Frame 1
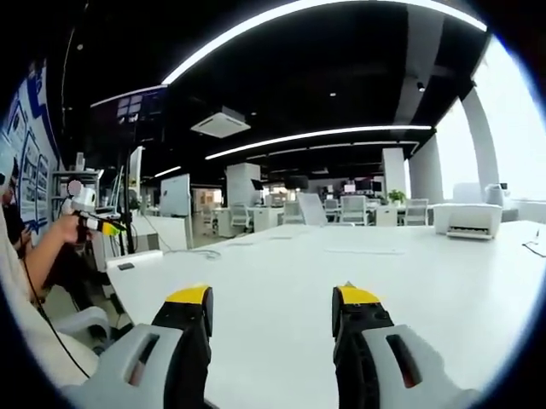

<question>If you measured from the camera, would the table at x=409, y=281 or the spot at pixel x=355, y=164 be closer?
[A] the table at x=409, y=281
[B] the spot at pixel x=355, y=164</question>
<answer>A</answer>
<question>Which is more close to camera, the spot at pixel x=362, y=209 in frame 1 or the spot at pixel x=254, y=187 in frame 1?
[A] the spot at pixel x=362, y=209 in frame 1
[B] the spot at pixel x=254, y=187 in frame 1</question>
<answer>A</answer>
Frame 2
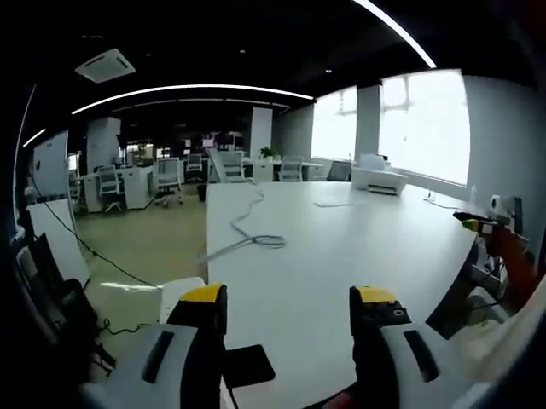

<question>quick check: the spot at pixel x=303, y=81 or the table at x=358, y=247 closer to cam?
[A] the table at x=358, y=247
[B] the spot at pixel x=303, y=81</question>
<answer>A</answer>
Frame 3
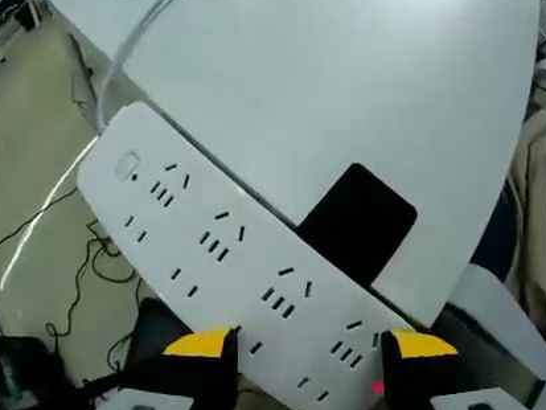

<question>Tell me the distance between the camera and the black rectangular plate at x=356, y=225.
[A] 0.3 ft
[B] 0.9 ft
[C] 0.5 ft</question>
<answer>C</answer>
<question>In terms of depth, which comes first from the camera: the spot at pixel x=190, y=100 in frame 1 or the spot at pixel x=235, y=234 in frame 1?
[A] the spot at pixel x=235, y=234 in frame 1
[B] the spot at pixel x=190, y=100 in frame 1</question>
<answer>B</answer>
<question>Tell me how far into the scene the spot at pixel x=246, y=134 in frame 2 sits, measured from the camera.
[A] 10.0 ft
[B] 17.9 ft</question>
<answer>B</answer>
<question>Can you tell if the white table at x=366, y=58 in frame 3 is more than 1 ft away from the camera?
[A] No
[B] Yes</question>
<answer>A</answer>
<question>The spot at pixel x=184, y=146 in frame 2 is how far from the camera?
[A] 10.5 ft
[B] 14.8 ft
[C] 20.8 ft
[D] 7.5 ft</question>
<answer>B</answer>
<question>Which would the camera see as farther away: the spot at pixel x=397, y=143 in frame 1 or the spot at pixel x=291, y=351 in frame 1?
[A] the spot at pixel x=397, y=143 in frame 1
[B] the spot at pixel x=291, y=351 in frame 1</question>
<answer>A</answer>
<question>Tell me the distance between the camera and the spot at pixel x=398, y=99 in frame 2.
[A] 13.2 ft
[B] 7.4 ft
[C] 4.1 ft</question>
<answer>B</answer>
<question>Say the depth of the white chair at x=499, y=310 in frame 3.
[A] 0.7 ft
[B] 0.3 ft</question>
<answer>A</answer>
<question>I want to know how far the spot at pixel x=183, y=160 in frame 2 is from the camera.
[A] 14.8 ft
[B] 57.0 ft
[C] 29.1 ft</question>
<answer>A</answer>
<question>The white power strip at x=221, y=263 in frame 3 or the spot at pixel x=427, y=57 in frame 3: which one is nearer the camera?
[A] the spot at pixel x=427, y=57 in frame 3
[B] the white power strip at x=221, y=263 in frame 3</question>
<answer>B</answer>
